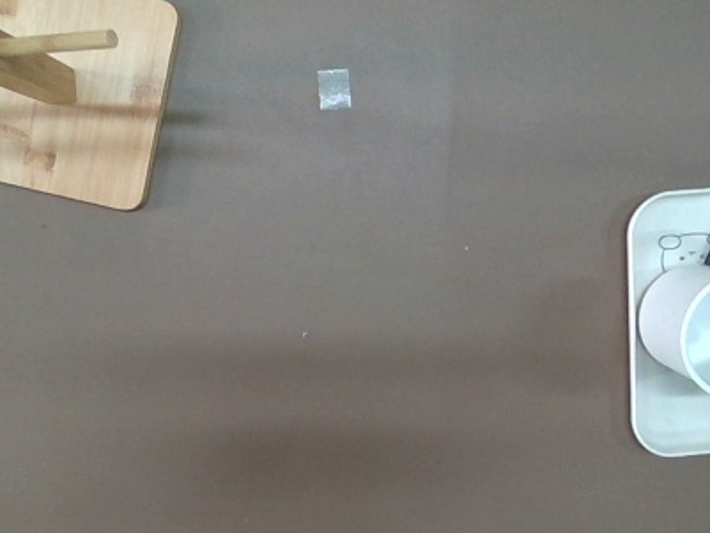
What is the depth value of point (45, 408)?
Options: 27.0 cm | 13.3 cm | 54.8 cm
54.8 cm
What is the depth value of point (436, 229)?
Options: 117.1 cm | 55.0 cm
55.0 cm
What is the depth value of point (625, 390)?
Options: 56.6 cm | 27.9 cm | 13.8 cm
56.6 cm
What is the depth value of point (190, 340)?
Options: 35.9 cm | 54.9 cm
54.9 cm
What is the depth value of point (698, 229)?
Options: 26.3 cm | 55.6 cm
55.6 cm
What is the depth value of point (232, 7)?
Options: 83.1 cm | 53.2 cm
53.2 cm
